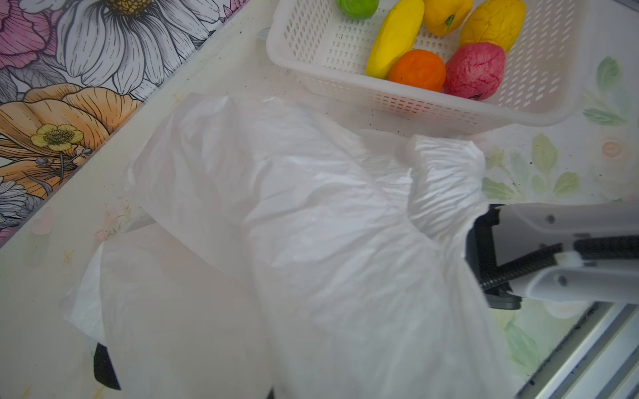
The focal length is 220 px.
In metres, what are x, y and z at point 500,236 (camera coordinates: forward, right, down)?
(0.165, 0.139, 0.031)

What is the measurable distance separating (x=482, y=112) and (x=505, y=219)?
0.128m

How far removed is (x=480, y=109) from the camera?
236 millimetres

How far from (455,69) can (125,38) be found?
531 mm

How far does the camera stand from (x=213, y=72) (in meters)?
0.440

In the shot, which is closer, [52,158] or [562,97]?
[562,97]

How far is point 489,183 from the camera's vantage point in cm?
31.6

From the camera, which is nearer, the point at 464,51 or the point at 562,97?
the point at 562,97

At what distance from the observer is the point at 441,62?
0.960 ft

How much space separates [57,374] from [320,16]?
2.281ft

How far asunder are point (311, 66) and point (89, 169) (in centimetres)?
47.5

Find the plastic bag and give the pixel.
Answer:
(311, 224)

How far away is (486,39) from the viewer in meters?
0.302

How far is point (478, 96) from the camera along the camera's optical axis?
30.5cm

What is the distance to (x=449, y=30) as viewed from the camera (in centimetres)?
34.7

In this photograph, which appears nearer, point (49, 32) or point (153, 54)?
point (49, 32)

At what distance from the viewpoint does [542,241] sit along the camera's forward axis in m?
0.143

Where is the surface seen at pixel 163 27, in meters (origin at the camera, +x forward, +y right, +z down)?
(0.417, -0.274, -0.287)
